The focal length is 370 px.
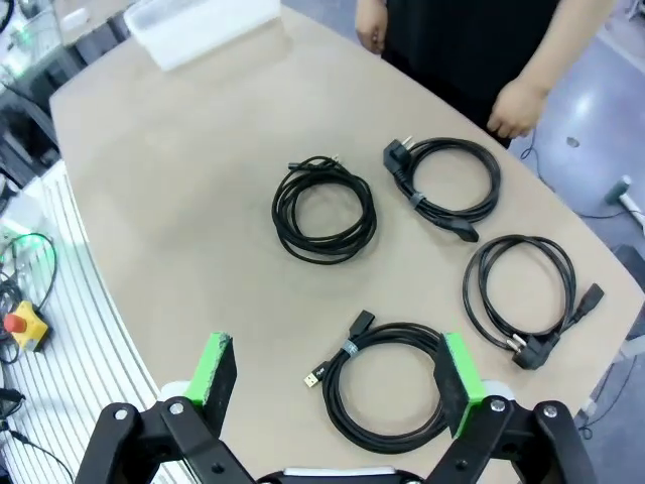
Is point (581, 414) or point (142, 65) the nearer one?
point (142, 65)

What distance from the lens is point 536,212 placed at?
1.498 ft

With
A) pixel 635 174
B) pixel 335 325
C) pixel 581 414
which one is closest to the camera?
pixel 335 325

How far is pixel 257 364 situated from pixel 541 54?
2.059ft

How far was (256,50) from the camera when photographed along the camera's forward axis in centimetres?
65.0

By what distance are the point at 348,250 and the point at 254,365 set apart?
17.9 centimetres

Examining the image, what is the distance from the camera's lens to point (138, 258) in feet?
1.594

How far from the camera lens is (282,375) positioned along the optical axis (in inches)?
15.95

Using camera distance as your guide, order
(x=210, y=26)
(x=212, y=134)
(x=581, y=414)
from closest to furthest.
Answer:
(x=212, y=134)
(x=210, y=26)
(x=581, y=414)

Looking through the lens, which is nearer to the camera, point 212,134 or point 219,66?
point 212,134

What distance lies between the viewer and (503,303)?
0.412 metres

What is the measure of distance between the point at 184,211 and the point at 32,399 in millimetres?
558

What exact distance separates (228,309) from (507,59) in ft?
2.001

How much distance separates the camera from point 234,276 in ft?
1.510

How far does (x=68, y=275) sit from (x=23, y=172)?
156.7 centimetres

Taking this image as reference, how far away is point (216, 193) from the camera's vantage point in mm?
516

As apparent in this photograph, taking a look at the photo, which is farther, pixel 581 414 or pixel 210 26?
pixel 581 414

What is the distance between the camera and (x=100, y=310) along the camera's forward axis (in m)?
0.617

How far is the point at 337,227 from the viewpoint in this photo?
1.558ft

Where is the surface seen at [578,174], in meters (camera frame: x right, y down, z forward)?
(1.256, -0.373, 1.464)

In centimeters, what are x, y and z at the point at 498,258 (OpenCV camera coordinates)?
(22.6, 1.0, 43.6)

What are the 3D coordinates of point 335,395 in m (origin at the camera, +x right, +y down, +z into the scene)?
(0.012, 0.156, 0.372)

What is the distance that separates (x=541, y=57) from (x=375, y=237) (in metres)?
0.414
